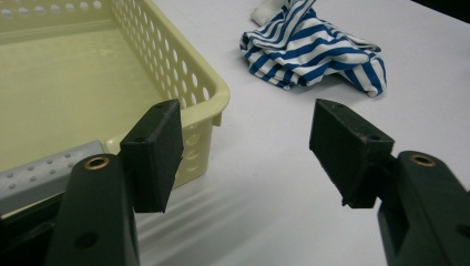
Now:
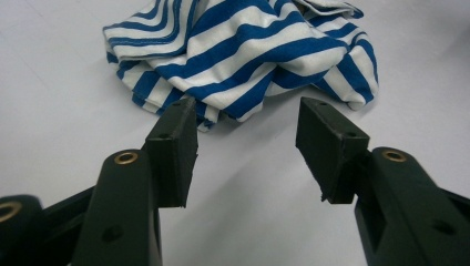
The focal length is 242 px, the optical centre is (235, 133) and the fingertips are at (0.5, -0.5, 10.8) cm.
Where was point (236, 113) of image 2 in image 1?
[309, 78]
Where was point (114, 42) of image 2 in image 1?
[252, 38]
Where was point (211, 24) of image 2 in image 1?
[301, 36]
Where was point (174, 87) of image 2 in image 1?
[277, 63]
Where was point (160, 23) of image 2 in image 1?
[269, 36]
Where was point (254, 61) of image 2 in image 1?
[321, 54]
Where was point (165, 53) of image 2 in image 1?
[275, 47]
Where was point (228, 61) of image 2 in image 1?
[307, 55]
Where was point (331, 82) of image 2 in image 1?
[358, 76]
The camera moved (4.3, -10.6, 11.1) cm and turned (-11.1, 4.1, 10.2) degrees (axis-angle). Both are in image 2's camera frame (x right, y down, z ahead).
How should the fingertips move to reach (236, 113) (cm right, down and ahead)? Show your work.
Same point in image 1: (309, 78)
Lens distortion: small
With the camera's turn undone = (309, 78) rotated by (11.1, -4.1, -10.2) degrees = (279, 16)
Shift in y = 16 - 113 = -97 px
Pixels from centre = 16 - 133 = -117 px
Depth = (focal length * move down - pixels from centre * move ahead) / shift = (242 * (-10.6) - (-117) * 11.1) / (-97) = (-2565.2 - (-1298.7)) / (-97) = -1266.5 / (-97) = 13.1 cm
Right of the camera = (x - centre x) * depth / focal length = (236 - 235) * 13.1 / 242 = 0.1 cm
Down from the camera = (y - centre y) * depth / focal length = (113 - 133) * 13.1 / 242 = -1.1 cm
From the fingertips = (right, down, depth) - fingertips = (0.1, -1.1, 13.1) - (0.5, -0.5, 10.8) = (-0.4, -0.6, 2.3) cm
Would closing now pinch that exact spot? no
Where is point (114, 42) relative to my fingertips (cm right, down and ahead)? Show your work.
Same point in image 1: (252, 38)
Lens distortion: small
With the camera's turn undone = (252, 38) rotated by (11.1, -4.1, -10.2) degrees = (212, -21)
Shift in x = 212 - 114 = 98 px
Pixels from centre = 212 - 235 = -23 px
Depth = (focal length * move right - pixels from centre * move ahead) / shift = (242 * 4.3 - (-23) * 11.1) / 98 = (1040.6 - (-255.3)) / 98 = 1295.9 / 98 = 13.2 cm
Right of the camera = (x - centre x) * depth / focal length = (114 - 235) * 13.2 / 242 = -6.6 cm
Down from the camera = (y - centre y) * depth / focal length = (42 - 133) * 13.2 / 242 = -5.0 cm
From the fingertips = (right, down, depth) - fingertips = (-6.6, -5.0, 13.2) - (0.5, -0.5, 10.8) = (-7.1, -4.5, 2.4) cm
Would closing now pinch that exact spot? no
